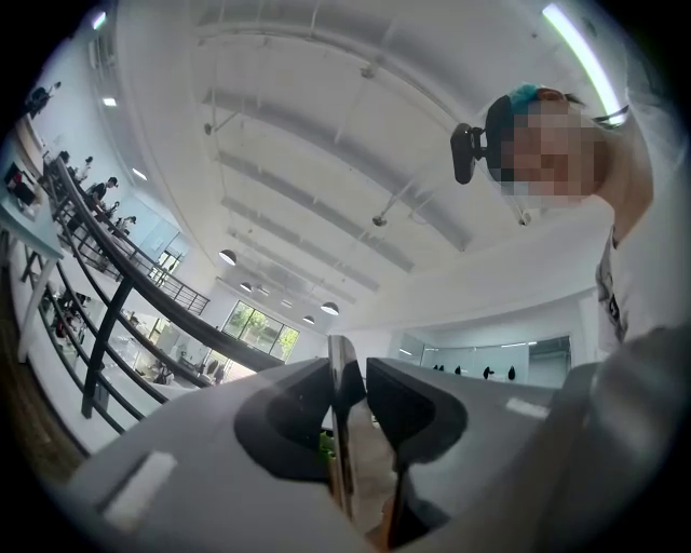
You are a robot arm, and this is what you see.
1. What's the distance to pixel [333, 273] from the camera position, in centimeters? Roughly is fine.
About 486 cm
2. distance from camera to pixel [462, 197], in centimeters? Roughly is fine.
About 197 cm
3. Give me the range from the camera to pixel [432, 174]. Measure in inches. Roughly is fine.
About 76 in
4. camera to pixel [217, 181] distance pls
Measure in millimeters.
About 3174 mm
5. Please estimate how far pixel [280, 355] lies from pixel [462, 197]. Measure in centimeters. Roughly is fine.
About 675 cm
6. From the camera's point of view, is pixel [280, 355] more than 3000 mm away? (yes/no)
Yes
